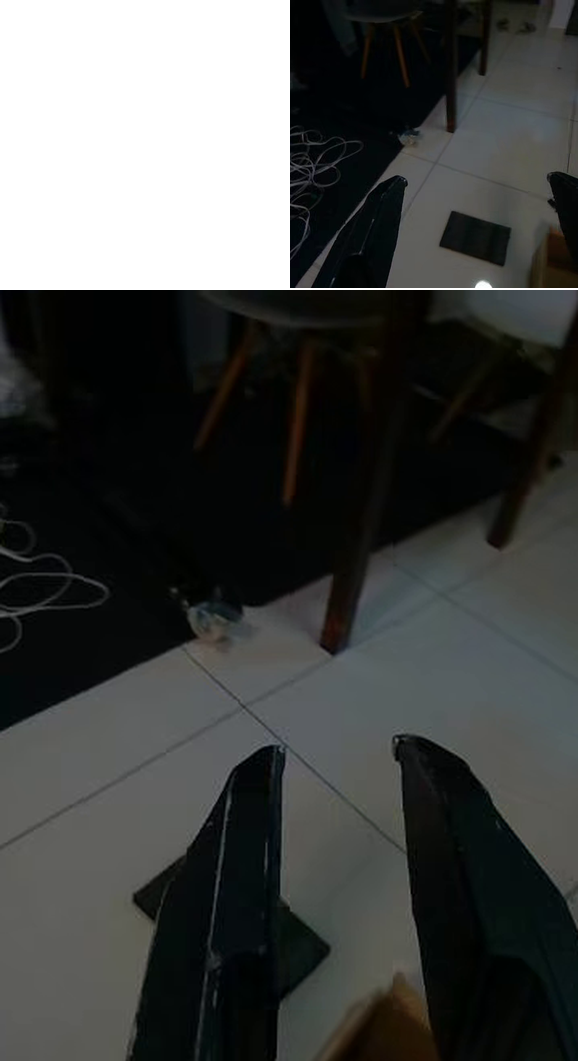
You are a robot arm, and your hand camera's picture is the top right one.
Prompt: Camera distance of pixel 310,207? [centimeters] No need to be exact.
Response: I'd say 100 centimeters.

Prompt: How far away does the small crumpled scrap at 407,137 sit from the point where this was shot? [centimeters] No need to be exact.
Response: The small crumpled scrap at 407,137 sits about 114 centimeters away.

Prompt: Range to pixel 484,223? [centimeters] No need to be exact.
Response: It's roughly 89 centimeters from the lens.

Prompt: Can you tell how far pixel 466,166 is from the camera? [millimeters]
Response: Depth: 1080 millimeters.

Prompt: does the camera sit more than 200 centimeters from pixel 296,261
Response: No

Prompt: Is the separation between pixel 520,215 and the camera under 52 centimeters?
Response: No

